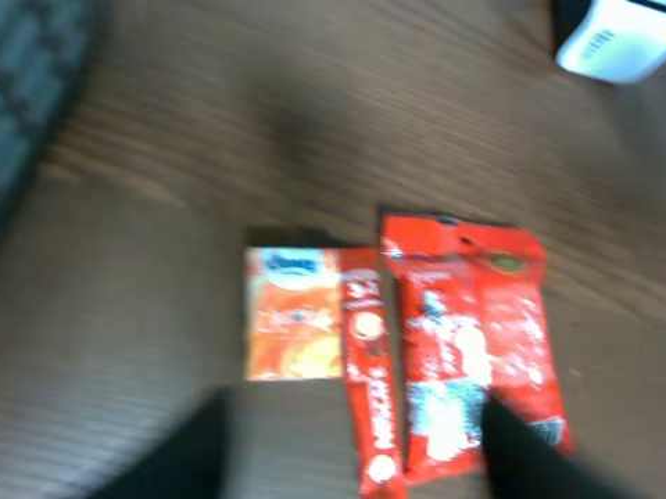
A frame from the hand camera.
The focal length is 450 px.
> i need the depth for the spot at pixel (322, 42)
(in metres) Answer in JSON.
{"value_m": 0.333}
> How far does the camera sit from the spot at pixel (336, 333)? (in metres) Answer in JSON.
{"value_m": 0.256}
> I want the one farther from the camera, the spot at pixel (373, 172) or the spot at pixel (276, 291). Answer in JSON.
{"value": "spot at pixel (373, 172)"}
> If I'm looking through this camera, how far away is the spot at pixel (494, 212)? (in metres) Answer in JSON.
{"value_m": 0.336}
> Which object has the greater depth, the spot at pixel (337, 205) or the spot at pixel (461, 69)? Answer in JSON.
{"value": "spot at pixel (461, 69)"}
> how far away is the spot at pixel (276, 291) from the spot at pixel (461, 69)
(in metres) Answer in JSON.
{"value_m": 0.243}
